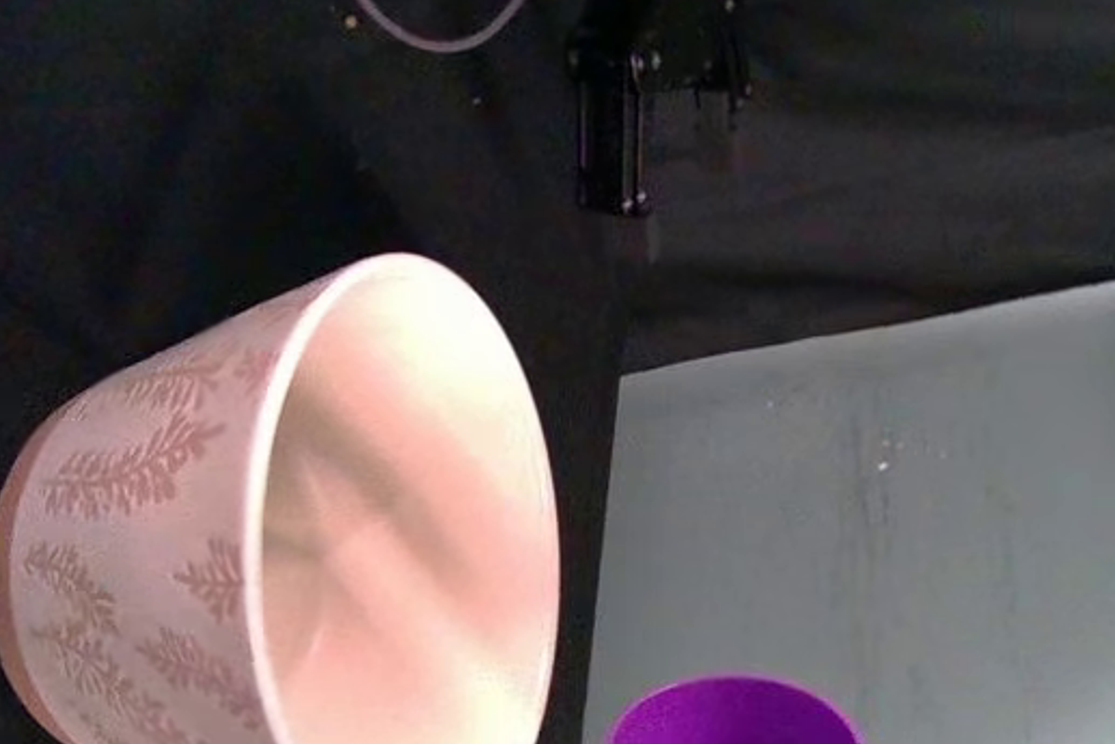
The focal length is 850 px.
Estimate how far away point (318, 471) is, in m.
0.245
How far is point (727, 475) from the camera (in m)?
0.888
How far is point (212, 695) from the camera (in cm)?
13.8
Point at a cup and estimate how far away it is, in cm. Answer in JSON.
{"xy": [292, 544], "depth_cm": 24.0}
